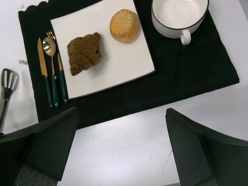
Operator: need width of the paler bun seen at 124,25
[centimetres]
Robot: It measures about 6.3 cm.
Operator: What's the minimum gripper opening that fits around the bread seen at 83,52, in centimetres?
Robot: It measures about 6.6 cm.
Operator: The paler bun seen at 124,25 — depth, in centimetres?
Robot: The depth is 31.5 cm.
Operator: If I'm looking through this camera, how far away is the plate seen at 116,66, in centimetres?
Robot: It's about 34.8 cm away.
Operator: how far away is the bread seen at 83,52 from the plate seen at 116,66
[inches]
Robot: Roughly 3.1 in in a straight line.
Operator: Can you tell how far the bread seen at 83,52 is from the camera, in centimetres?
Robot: Roughly 31.3 cm from the viewpoint.
